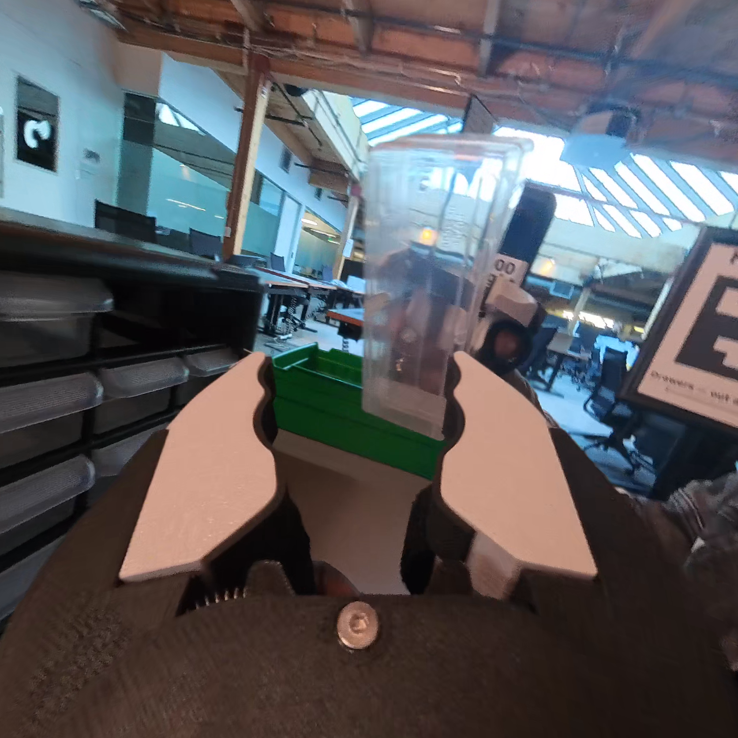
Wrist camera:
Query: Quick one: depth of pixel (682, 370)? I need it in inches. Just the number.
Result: 23.1
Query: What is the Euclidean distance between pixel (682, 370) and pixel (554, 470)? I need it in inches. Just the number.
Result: 27.1
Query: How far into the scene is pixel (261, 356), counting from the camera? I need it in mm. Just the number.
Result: 118
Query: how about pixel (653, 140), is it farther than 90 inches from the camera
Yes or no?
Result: yes
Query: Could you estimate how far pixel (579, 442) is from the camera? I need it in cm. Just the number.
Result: 368.1
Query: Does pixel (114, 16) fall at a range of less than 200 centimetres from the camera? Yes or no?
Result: no
